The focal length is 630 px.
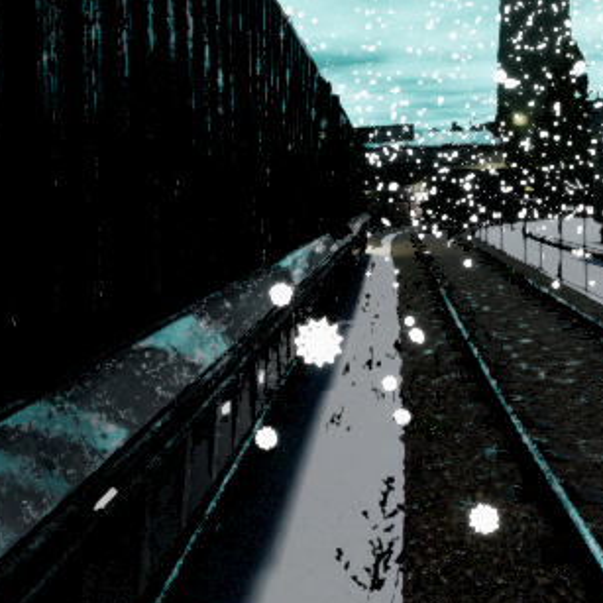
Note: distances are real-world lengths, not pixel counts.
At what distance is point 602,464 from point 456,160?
213 feet

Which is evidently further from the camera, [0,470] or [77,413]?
[77,413]

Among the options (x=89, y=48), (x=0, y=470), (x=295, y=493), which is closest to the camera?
(x=0, y=470)

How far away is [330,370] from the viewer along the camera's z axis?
26.8 feet

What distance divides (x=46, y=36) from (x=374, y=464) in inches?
179

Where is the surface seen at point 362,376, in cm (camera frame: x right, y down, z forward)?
(78, 87, 805)

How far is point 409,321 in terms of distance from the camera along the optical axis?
874 cm

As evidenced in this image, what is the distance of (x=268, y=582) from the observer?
3.97 meters

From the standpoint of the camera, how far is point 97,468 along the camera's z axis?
1.96 meters

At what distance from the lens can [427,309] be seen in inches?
482

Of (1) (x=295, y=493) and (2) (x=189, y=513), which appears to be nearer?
(2) (x=189, y=513)

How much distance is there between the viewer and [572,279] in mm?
17249

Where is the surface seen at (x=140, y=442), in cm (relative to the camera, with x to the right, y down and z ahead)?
(-52, 44, 221)

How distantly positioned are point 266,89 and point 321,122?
3.95 m

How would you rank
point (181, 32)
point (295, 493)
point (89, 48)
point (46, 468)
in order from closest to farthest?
point (46, 468)
point (89, 48)
point (181, 32)
point (295, 493)

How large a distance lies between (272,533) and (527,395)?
3725 mm

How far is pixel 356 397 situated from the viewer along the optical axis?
286 inches

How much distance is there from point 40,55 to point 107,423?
1157 mm

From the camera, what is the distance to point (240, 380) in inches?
154

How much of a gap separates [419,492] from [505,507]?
732 millimetres

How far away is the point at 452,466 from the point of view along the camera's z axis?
5.44 m

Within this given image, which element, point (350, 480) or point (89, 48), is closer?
point (89, 48)

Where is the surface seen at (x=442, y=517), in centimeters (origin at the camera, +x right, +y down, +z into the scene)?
(102, 149, 470)
